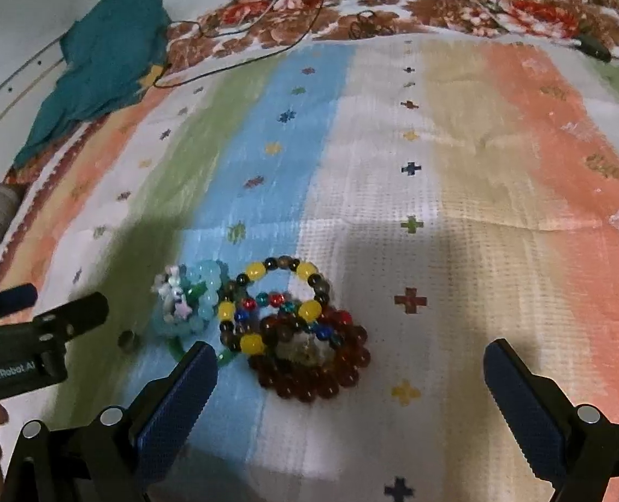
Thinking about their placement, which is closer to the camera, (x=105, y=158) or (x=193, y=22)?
(x=105, y=158)

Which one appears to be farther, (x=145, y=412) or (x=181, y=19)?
(x=181, y=19)

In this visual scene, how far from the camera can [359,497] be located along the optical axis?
0.141 meters

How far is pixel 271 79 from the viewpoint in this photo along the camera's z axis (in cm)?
44.9

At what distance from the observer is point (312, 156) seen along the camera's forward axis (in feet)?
1.020

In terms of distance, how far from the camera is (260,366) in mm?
200

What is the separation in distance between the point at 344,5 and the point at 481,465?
783 millimetres

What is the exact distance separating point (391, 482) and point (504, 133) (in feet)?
1.009

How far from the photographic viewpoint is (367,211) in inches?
9.87

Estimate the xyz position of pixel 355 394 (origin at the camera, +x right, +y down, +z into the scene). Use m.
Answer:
(0.024, 0.081, 0.177)

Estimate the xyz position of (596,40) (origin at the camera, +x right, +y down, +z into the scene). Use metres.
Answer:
(0.514, -0.407, 0.357)

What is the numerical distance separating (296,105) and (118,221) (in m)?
0.249

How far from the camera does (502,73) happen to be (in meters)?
0.341

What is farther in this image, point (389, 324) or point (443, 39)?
point (443, 39)

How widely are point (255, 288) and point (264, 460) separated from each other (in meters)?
0.119

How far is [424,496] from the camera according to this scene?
0.131 metres

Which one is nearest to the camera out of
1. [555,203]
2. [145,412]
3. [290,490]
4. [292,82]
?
[145,412]

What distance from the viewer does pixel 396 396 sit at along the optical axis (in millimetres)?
169

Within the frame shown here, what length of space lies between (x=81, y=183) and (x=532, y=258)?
0.577 m

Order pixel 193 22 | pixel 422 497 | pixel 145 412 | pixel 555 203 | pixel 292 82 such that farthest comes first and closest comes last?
1. pixel 193 22
2. pixel 292 82
3. pixel 555 203
4. pixel 422 497
5. pixel 145 412

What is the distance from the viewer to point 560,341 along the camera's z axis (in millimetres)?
154

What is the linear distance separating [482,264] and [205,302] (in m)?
0.199

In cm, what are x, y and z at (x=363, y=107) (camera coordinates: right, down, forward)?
(5.5, -15.8, 34.4)
